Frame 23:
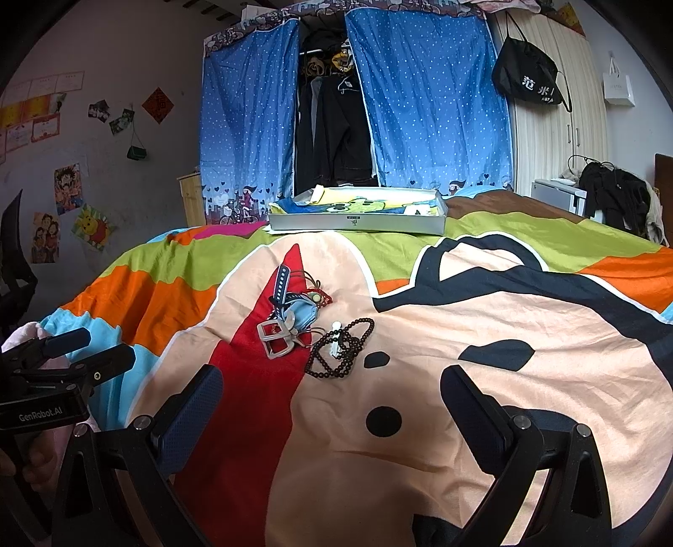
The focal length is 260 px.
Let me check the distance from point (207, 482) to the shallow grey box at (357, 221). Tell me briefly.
About 43.7 cm apart.
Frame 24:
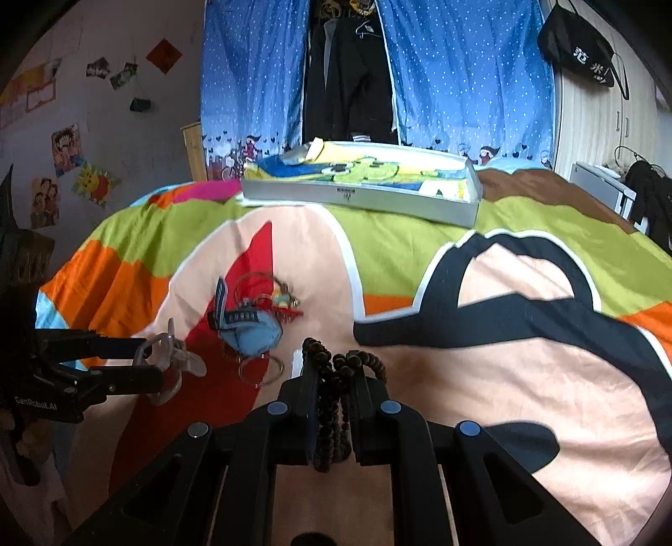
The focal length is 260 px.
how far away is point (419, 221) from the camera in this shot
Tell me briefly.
Close to 29.7 cm.
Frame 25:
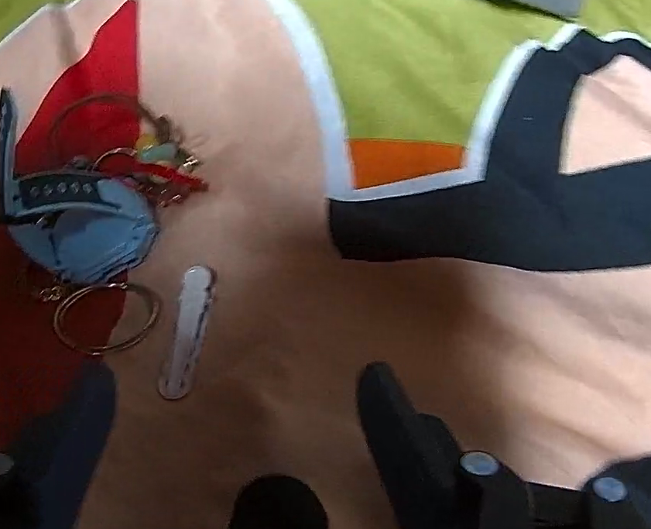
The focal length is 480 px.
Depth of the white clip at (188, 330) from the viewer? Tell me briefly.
About 17.9 cm.
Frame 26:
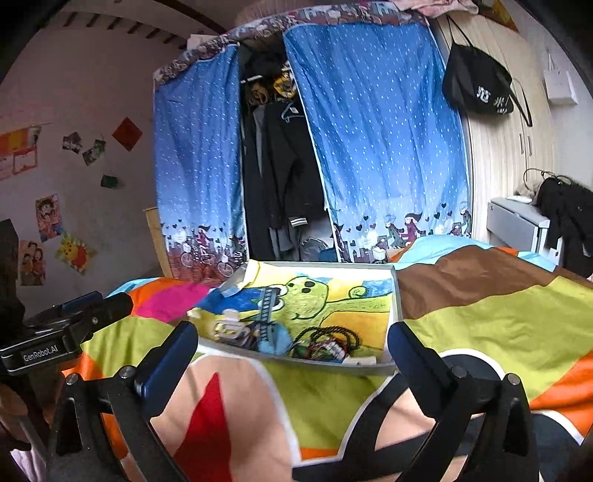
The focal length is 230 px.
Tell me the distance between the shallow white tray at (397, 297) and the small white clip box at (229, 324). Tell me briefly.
Approximately 29.3 cm.
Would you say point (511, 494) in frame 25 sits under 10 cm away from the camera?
yes
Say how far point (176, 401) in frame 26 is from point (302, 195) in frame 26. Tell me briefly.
Estimated: 96.5 cm.
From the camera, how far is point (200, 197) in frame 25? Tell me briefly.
Approximately 21.4 cm.
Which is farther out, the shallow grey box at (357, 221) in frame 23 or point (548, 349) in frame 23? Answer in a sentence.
The shallow grey box at (357, 221) in frame 23 sits farther back.
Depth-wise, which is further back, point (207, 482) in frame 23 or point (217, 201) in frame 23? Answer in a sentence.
It's point (217, 201) in frame 23.
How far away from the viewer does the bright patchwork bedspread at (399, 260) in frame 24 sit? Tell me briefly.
27.4 cm or so.
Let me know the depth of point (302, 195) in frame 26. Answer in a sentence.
Its depth is about 105.4 cm.
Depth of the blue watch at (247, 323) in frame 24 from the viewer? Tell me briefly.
About 24.1 cm from the camera.
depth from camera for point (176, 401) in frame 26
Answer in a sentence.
The camera is 28.5 cm from point (176, 401) in frame 26.
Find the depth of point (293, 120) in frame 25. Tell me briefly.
Roughly 21.4 cm.
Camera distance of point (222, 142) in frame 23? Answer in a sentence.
It's 117.8 cm away.
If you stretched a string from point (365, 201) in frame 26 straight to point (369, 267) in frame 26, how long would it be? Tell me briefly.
About 54.2 cm.
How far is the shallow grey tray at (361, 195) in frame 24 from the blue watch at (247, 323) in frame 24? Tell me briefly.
roughly 19.9 cm
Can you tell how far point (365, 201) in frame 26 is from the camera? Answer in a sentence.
Point (365, 201) in frame 26 sits about 90.8 cm away.
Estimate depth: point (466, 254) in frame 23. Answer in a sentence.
It's roughly 38.2 cm from the lens.
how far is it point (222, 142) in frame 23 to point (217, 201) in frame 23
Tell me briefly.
Estimated: 35.1 cm.
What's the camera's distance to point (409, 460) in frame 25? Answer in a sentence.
I'd say 8.8 cm.
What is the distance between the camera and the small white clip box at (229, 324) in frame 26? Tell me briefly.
Estimated at 36.5 cm.
